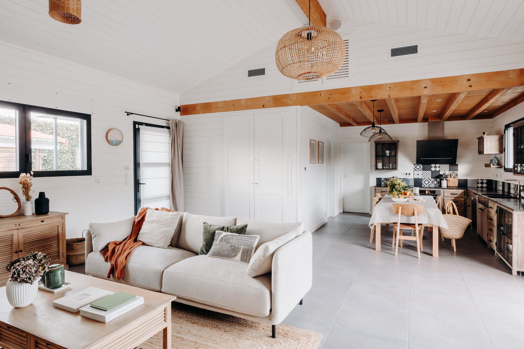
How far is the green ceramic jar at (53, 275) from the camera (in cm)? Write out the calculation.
Endpoints: (53, 264), (53, 289)
Real span ≈ 19.3 cm
Span in pixels = 289 − 264 = 25 px
Focal length ≈ 310 px
Depth = focal length × real span / span in pixels = 310 × 19.3 / 25 = 239.3 cm
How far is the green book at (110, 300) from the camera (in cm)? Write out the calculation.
Endpoints: (90, 304), (135, 295)
Real span ≈ 31.9 cm
Span in pixels = √((135 − 90)² + (304 − 295)²) = 46 px
Depth = focal length × real span / span in pixels = 310 × 31.9 / 46 = 215.0 cm
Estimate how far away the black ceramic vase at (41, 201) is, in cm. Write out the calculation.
Endpoints: (41, 191), (41, 214)
Real span ≈ 29.6 cm
Span in pixels = 214 − 191 = 23 px
Depth = focal length × real span / span in pixels = 310 × 29.6 / 23 = 399.0 cm
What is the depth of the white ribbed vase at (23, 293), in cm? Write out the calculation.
Endpoints: (5, 290), (37, 290)
Real span ≈ 21.8 cm
Span in pixels = 37 − 5 = 32 px
Depth = focal length × real span / span in pixels = 310 × 21.8 / 32 = 211.2 cm
